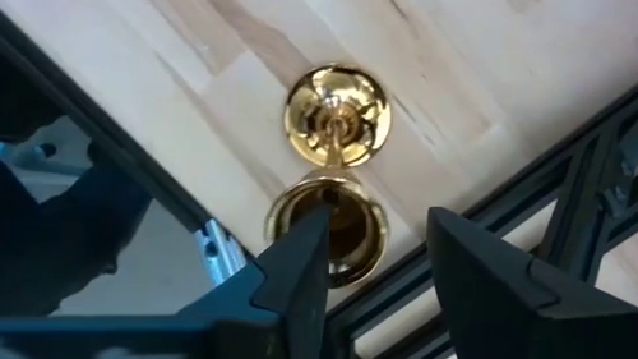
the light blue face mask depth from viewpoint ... light blue face mask not visible
point <92, 67> distance from lens ... 10.2 in
depth to point <407, 256> ... 11.4 in
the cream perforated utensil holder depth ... can't see any cream perforated utensil holder
